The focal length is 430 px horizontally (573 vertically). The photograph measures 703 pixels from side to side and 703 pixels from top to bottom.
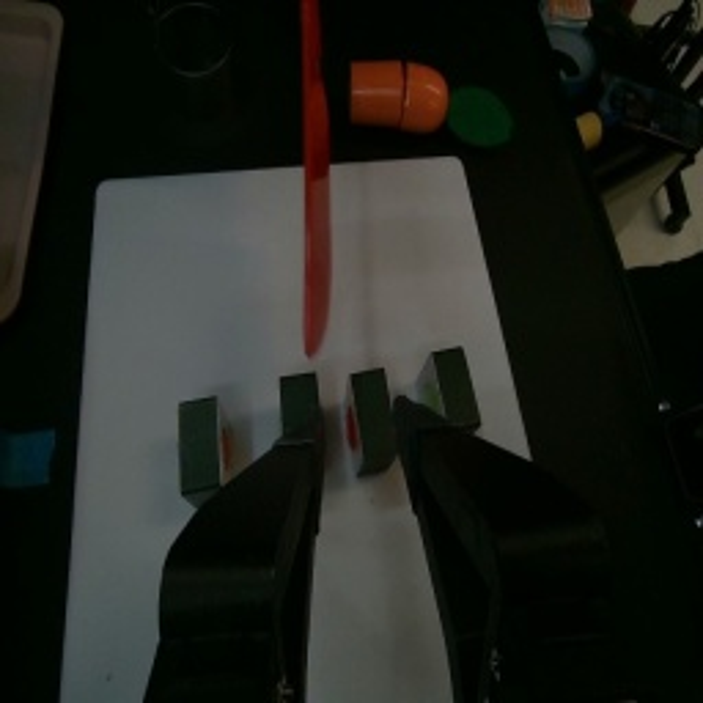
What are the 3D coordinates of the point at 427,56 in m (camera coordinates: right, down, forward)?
(0.060, -0.181, 0.336)

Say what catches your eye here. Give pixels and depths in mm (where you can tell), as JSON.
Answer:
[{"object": "red knife", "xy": [314, 193]}, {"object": "green toy", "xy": [487, 116], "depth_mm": 320}, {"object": "orange toy", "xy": [399, 91], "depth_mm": 291}, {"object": "white cutting board", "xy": [166, 303], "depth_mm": 260}]

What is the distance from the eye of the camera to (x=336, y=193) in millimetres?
292

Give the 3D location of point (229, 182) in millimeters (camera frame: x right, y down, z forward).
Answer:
(-84, -90, 288)

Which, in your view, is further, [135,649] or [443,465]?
[135,649]

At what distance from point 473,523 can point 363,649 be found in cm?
16.3

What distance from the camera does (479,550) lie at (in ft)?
0.262

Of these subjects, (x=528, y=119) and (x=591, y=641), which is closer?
(x=591, y=641)

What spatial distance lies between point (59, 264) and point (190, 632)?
259 mm

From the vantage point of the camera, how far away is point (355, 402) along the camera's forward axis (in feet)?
0.705

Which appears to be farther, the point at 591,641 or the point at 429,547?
the point at 429,547

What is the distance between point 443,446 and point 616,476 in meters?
0.207

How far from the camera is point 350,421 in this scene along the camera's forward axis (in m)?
0.232

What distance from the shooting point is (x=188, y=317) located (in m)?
0.259

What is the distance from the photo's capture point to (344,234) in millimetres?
284

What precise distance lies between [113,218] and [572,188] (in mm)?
322

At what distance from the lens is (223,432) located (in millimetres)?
221

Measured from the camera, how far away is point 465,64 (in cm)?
33.7
